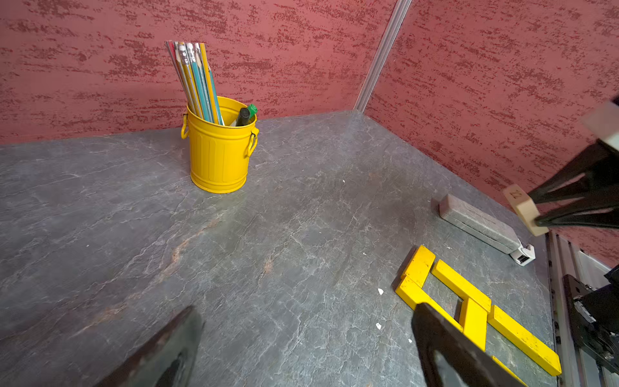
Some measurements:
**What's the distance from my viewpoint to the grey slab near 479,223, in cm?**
48.2 cm.

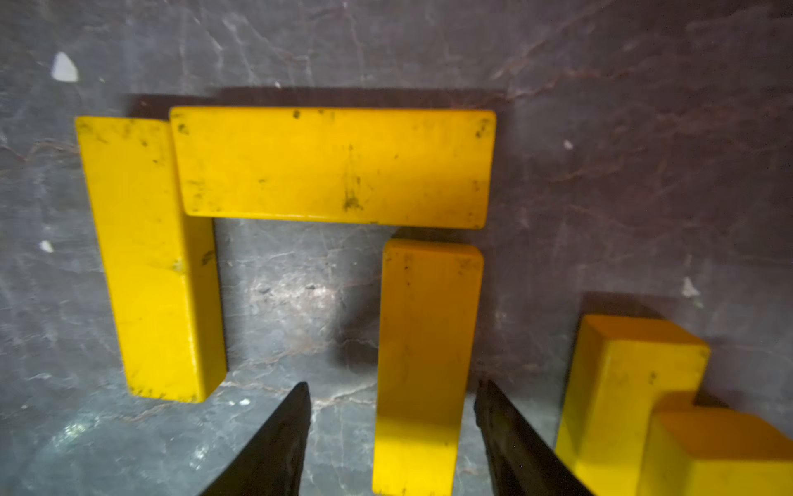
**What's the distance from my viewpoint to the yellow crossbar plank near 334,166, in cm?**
8.0 cm.

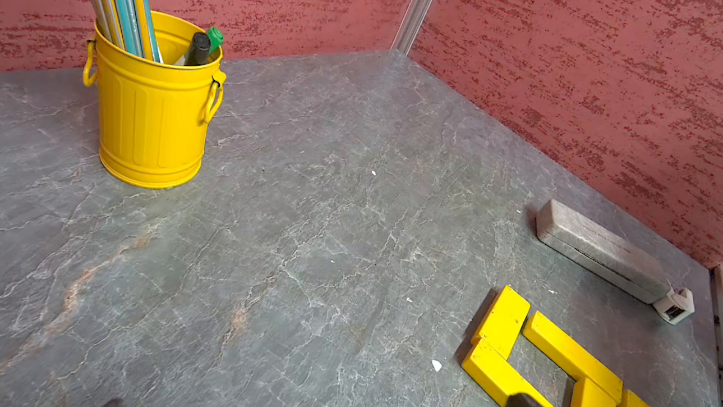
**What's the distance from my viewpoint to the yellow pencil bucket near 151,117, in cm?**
30.4 cm.

